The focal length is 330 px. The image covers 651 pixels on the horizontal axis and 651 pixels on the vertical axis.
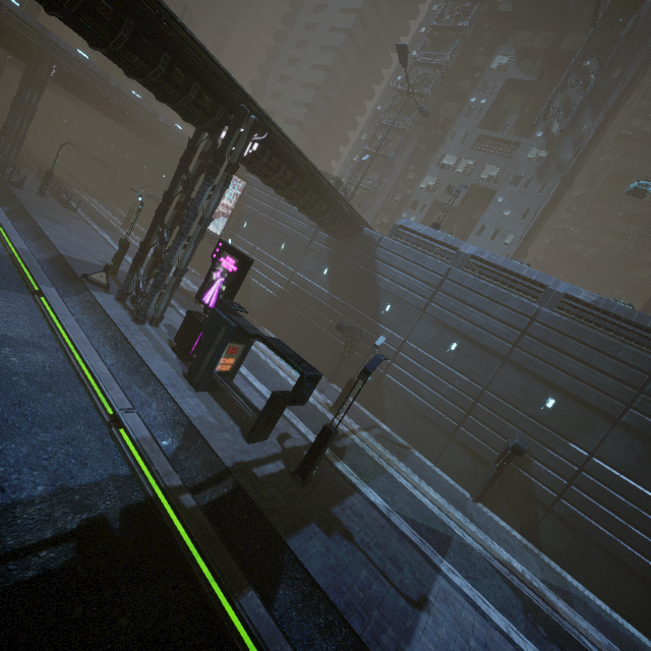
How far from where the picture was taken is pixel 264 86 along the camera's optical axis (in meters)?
57.0

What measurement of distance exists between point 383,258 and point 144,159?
41.2m

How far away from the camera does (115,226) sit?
35.7m

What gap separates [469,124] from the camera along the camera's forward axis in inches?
1494

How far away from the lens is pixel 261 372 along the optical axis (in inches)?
788

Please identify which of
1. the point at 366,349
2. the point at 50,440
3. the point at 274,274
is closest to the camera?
the point at 50,440

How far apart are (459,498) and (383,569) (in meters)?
10.1

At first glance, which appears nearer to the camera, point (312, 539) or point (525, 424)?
point (312, 539)

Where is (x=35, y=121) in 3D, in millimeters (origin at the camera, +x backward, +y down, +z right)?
(-69312, -43429, -61840)

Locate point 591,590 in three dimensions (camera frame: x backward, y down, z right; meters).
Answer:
(-16.95, 13.80, 13.85)

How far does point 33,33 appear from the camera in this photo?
31.5m

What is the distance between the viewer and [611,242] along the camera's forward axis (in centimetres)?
4959

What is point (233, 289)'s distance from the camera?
15.3 meters

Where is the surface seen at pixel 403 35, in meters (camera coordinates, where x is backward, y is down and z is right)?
(-58.06, -51.80, 13.88)

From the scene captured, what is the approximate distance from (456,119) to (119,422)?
149 ft

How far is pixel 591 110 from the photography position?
32.1m

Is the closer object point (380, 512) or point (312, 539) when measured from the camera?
point (312, 539)

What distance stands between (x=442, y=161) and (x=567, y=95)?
41.8 ft

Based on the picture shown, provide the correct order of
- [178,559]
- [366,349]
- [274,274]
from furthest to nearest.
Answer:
[274,274]
[366,349]
[178,559]

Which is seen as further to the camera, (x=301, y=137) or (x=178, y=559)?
(x=301, y=137)

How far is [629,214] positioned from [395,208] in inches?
1488

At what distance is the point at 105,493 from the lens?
909cm

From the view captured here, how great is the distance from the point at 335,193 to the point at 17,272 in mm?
18913
